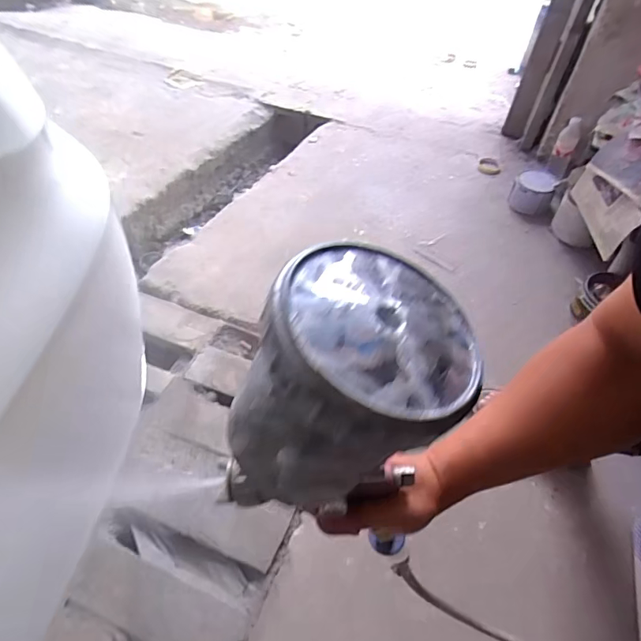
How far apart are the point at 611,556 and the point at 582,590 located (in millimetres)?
104

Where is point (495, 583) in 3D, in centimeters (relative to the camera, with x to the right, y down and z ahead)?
(30.7, 46.2, 81.4)

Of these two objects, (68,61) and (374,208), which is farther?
(68,61)

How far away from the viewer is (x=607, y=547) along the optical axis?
2.837ft

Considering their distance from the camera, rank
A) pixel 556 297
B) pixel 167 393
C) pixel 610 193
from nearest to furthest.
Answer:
pixel 167 393, pixel 610 193, pixel 556 297

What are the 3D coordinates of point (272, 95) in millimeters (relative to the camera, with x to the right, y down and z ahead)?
(-199, -940, 1937)

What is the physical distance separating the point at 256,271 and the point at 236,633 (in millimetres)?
843

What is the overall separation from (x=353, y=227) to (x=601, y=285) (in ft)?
2.272

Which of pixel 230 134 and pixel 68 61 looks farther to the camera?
pixel 68 61

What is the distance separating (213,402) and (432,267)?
0.727 meters

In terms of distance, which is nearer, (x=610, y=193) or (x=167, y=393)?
(x=167, y=393)

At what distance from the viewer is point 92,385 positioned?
0.541m

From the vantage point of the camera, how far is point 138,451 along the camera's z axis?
92.4 centimetres

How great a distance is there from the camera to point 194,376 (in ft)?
3.419

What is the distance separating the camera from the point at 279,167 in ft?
5.339

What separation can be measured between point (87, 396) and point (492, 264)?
1.149 metres

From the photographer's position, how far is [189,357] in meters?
1.074

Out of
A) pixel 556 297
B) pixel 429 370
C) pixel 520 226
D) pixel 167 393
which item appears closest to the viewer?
pixel 429 370

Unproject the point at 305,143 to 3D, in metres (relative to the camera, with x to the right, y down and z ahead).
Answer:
(-0.058, -0.669, 1.752)

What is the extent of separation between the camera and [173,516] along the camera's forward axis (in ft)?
2.842

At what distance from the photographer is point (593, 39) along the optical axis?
57.73 inches

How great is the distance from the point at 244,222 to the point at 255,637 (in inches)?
42.40

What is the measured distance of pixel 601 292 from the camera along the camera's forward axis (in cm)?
117.5
